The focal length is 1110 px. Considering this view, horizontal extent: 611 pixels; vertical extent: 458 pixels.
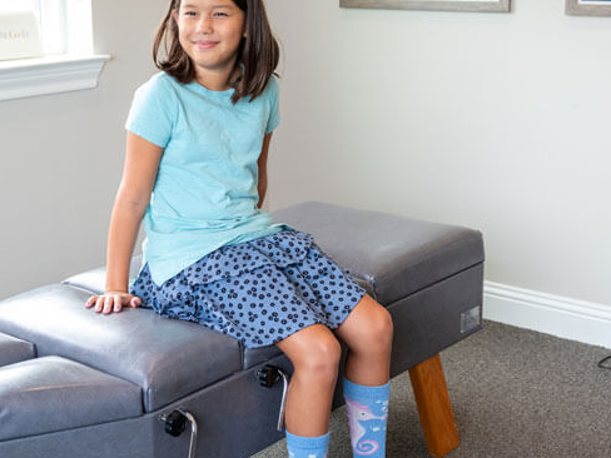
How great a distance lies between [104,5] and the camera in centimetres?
307

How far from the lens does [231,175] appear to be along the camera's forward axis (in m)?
2.07

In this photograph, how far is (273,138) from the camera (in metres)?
3.76

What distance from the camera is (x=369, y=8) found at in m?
3.41

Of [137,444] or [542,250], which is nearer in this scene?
[137,444]

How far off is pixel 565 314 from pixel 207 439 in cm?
167

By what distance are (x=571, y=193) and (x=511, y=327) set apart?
1.48ft

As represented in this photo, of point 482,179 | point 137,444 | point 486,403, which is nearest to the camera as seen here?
point 137,444

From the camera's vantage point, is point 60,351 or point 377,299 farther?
point 377,299

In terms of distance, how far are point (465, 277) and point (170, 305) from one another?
0.76 meters

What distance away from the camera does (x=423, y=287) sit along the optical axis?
2.35 meters

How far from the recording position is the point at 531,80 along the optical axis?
3163 millimetres

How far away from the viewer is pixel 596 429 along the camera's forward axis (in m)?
2.67

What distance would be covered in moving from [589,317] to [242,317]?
5.18ft

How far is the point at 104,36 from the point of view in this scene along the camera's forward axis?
3095 mm

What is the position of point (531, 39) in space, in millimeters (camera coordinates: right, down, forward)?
(622, -526, 3133)

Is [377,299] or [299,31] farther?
[299,31]

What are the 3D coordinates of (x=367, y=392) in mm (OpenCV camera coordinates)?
(111, 298, 2044)

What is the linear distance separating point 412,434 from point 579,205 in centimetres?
93

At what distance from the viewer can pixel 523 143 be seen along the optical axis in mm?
3223

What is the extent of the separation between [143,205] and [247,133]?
24cm

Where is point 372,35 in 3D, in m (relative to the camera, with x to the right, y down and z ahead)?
(0.20, -0.60, 3.43)

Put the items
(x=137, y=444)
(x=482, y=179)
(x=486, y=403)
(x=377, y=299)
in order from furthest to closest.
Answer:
(x=482, y=179)
(x=486, y=403)
(x=377, y=299)
(x=137, y=444)
